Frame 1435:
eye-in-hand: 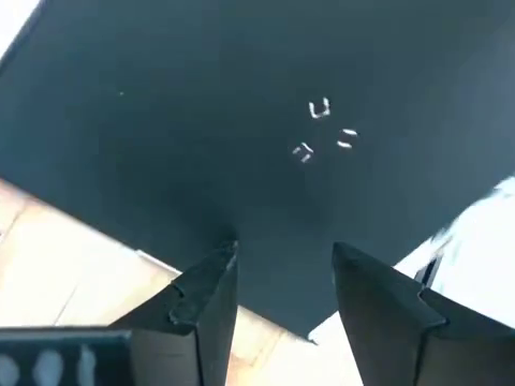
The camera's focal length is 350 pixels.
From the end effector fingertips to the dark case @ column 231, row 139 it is 41 mm.
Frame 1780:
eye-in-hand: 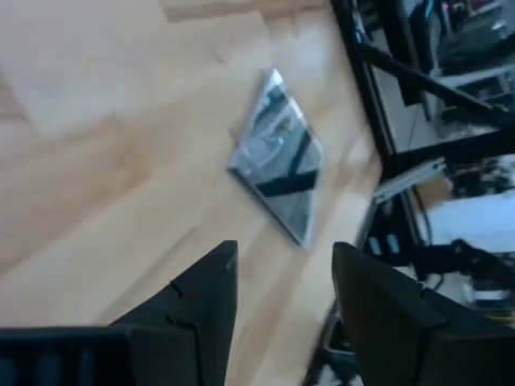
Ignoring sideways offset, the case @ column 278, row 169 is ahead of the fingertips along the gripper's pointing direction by 275 mm.
